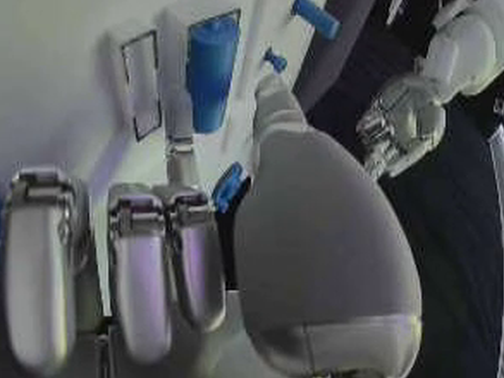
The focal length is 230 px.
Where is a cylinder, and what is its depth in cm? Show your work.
Pixel: (210, 71)
Endpoints: (186, 69), (230, 72)
Span in pixels = √((230 − 186)² + (72 − 69)²) = 44 px
True span ≈ 2.5 cm
Depth = focal length × true span ÷ span in pixels = 230 × 2.5 ÷ 44 = 13.1 cm
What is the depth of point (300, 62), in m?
0.32
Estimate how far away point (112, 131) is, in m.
0.13
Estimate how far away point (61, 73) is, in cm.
8.7
